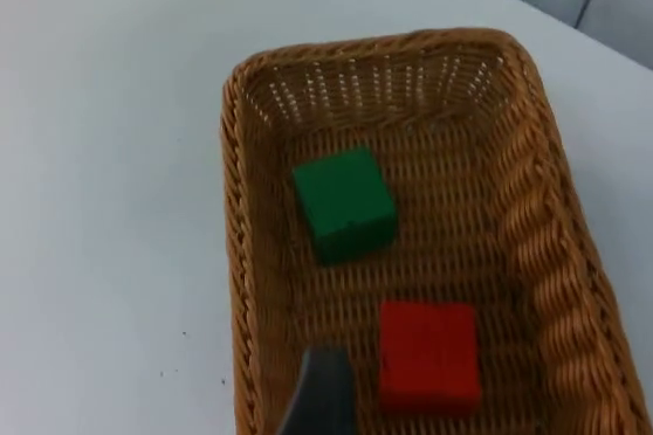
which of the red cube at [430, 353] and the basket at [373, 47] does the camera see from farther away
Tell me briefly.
It's the basket.
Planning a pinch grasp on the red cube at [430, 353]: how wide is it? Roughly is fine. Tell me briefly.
About 2 inches, judging by the image.
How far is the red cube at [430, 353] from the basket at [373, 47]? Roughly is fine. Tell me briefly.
Straight line: 8 inches.
